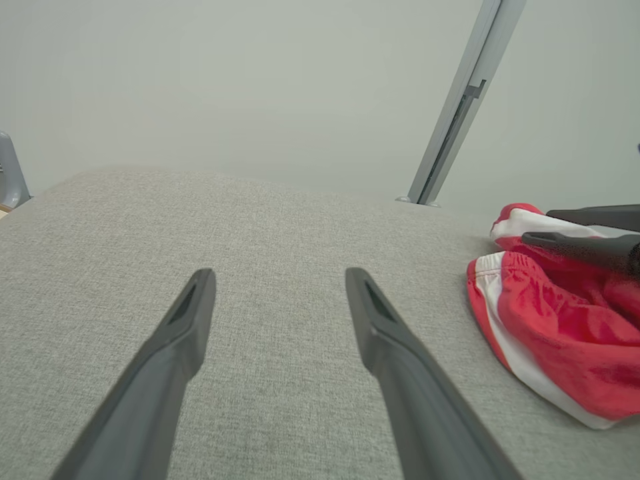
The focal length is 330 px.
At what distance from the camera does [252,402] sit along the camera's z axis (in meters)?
0.169

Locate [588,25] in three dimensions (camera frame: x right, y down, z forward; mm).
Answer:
(470, -376, 601)

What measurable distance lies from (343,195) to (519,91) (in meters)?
0.475

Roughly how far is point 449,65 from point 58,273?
0.697 m

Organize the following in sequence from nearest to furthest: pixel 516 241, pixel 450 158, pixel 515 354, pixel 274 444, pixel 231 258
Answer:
pixel 274 444 → pixel 515 354 → pixel 231 258 → pixel 516 241 → pixel 450 158

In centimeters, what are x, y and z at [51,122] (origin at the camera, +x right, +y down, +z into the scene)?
(-59.6, -26.5, 67.2)

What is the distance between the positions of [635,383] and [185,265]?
28.9 centimetres

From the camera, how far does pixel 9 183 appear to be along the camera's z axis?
2.429ft

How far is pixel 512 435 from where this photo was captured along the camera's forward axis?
7.25 inches

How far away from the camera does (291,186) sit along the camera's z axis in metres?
0.437

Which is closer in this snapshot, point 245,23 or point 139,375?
point 139,375

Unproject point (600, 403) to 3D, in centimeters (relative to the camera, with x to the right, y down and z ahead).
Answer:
(15.3, 9.0, 18.2)

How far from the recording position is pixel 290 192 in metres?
0.414

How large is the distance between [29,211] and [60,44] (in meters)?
0.515

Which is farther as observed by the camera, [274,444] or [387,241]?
[387,241]

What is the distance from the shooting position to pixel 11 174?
72.8cm

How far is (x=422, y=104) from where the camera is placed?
676 millimetres

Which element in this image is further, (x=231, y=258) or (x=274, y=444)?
(x=231, y=258)

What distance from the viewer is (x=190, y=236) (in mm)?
279

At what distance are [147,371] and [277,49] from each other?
0.672 m

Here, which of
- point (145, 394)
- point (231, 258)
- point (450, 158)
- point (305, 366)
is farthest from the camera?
point (450, 158)

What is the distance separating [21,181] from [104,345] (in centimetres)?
86.7

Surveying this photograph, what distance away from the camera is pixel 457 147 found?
72.4 centimetres
